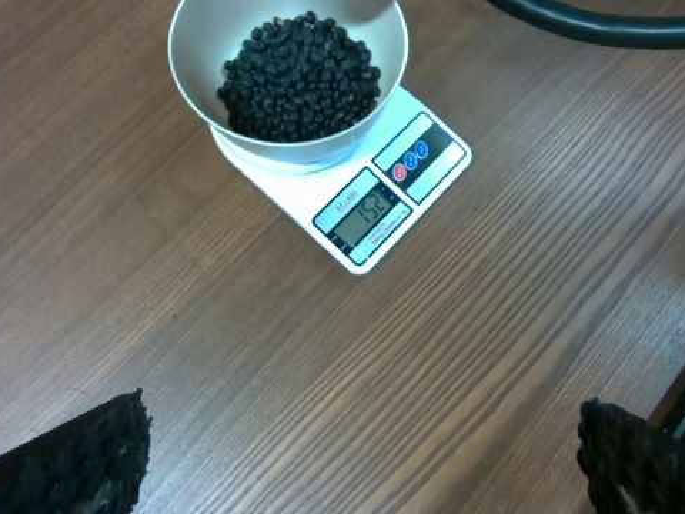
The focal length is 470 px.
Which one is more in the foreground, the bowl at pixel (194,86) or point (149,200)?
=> It's the bowl at pixel (194,86).
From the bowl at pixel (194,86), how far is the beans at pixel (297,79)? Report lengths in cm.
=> I'd say 7.6 cm.
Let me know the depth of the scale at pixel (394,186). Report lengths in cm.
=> The depth is 38.7 cm.
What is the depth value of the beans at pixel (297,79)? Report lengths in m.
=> 0.361 m or so.
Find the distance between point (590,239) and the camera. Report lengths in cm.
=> 39.6 cm.
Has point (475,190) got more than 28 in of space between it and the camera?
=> no
